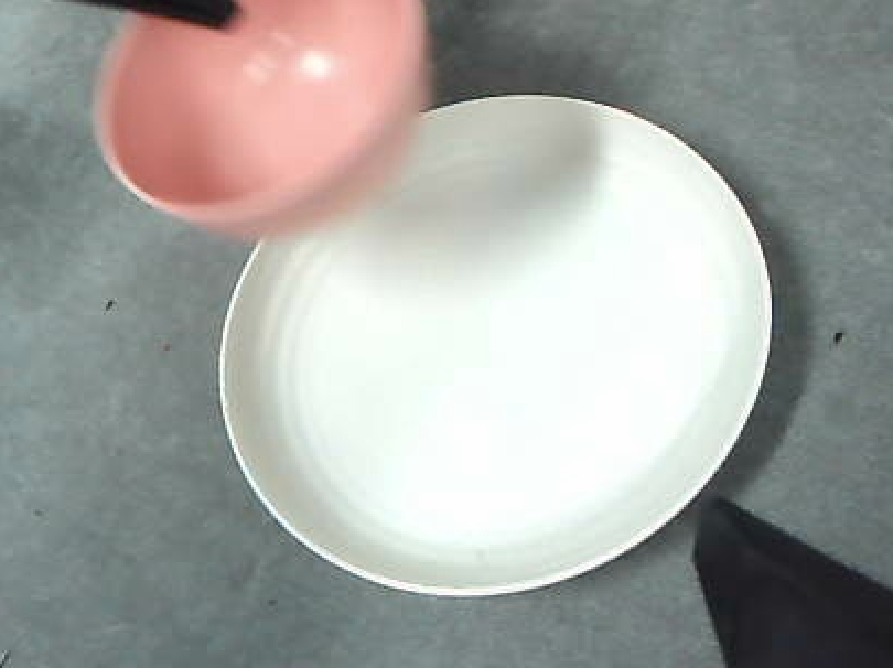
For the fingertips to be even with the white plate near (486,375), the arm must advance 23.0 cm.
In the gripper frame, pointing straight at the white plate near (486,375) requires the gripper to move down.
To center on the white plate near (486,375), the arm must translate right.
